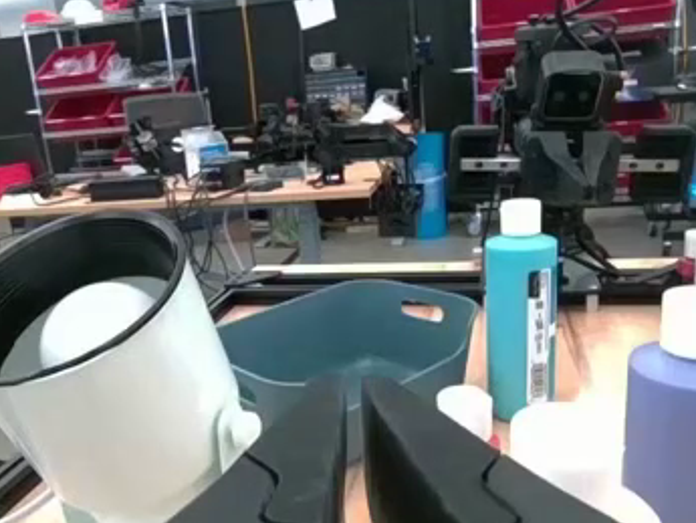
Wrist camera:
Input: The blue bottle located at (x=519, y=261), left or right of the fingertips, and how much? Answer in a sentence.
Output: The lateral move that lines the hand up with the blue bottle located at (x=519, y=261) is 145 mm to the right.
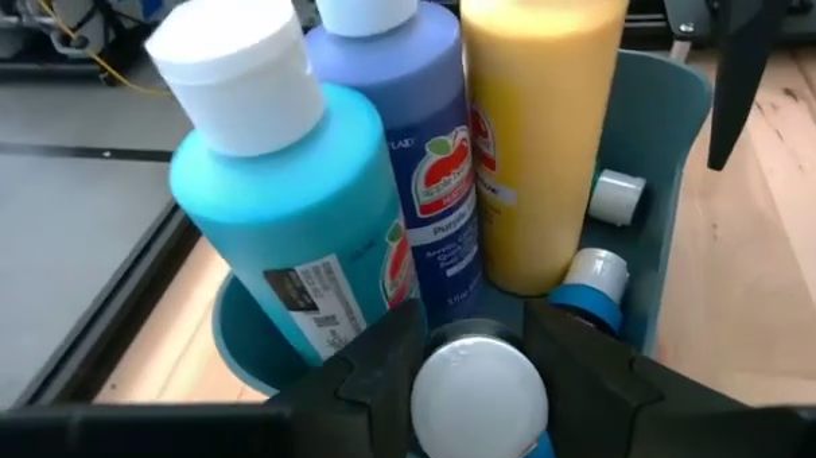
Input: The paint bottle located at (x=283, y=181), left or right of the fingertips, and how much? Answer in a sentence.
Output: The lateral move that lines the hand up with the paint bottle located at (x=283, y=181) is 41 mm to the left.
